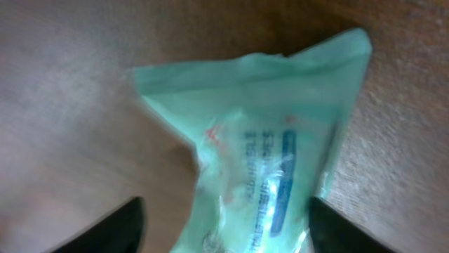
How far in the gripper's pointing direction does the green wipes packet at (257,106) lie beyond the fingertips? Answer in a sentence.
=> Ignoring sideways offset, the green wipes packet at (257,106) is ahead of the fingertips along the tool axis by 1.8 centimetres.
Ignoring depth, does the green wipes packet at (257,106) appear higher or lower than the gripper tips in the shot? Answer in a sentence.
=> In the shot, the green wipes packet at (257,106) appears higher than the gripper tips.
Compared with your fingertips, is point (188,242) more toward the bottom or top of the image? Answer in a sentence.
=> Point (188,242) is closer to the bottom edge than the fingertips.
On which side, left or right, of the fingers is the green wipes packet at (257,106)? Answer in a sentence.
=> Relative to the end effector, the green wipes packet at (257,106) falls on the right.
